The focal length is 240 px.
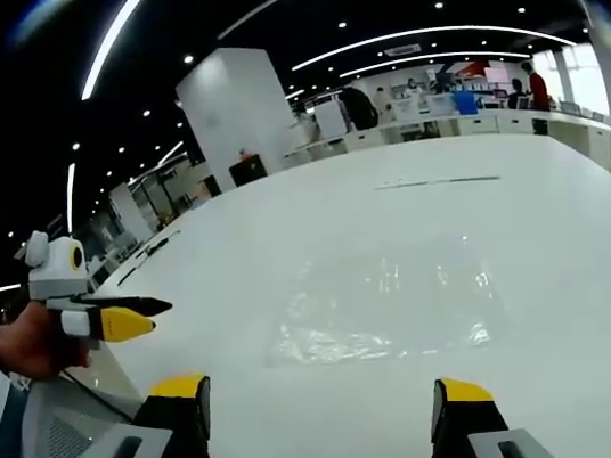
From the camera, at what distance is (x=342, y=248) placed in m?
0.369

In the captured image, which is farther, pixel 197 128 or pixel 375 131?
pixel 197 128

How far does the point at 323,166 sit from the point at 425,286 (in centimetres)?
91.3

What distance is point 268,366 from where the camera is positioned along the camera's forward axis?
214 millimetres

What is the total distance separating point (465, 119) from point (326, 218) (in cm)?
199.9

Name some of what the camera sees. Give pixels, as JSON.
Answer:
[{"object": "white worktop", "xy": [547, 225]}]

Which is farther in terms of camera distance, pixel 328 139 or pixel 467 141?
pixel 328 139

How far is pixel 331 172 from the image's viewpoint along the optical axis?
2.996 ft

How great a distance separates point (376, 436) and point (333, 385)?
0.204 feet

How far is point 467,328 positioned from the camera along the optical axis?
0.164 meters

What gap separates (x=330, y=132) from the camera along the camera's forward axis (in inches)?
89.42

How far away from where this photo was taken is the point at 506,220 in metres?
0.270

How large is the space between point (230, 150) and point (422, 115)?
192.1cm

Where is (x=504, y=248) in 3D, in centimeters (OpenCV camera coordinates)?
(24.6, 1.6, 22.6)

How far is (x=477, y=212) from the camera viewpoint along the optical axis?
0.318 m

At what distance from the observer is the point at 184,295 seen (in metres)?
0.434

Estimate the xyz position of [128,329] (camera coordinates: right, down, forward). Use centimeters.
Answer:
(-15.5, 7.9, 15.3)

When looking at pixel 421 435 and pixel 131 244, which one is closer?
pixel 421 435
